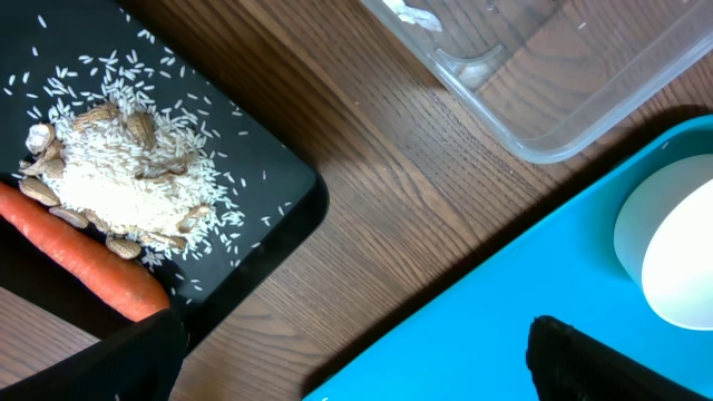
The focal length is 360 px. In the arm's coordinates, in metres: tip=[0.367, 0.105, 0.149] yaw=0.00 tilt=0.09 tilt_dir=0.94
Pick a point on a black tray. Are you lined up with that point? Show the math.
Black tray: at (269, 167)
Where the gripper would land: (345, 162)
Error right in the picture ≈ -0.050 m
Error up in the picture ≈ -0.003 m
Picture right, in the arm's axes = (cos(yaw), sin(yaw)) = (cos(0.00), sin(0.00)) = (1.000, 0.000)
Picture up, in the arm's axes = (-sin(yaw), cos(yaw)) = (0.000, 1.000)
Move = error right * picture right + error up * picture up = -0.050 * (1.000, 0.000) + (-0.003) * (0.000, 1.000) = (-0.050, -0.003) m
Target = tip + move = (0.367, 0.105) + (-0.050, -0.003) = (0.317, 0.102) m
Length of the move = sqrt((-0.050)^2 + (-0.003)^2) = 0.050 m
Lined up (within 0.02 m)? 0.050 >= 0.02, so no
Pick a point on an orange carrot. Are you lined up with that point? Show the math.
Orange carrot: at (78, 256)
Where the gripper would land: (345, 162)
Error right in the picture ≈ -0.175 m
Error up in the picture ≈ -0.058 m
Picture right, in the arm's axes = (cos(yaw), sin(yaw)) = (cos(0.00), sin(0.00)) = (1.000, 0.000)
Picture up, in the arm's axes = (-sin(yaw), cos(yaw)) = (0.000, 1.000)
Move = error right * picture right + error up * picture up = -0.175 * (1.000, 0.000) + (-0.058) * (0.000, 1.000) = (-0.175, -0.058) m
Target = tip + move = (0.367, 0.105) + (-0.175, -0.058) = (0.192, 0.047) m
Length of the move = sqrt((-0.175)^2 + (-0.058)^2) = 0.184 m
Lined up (within 0.02 m)? 0.184 >= 0.02, so no
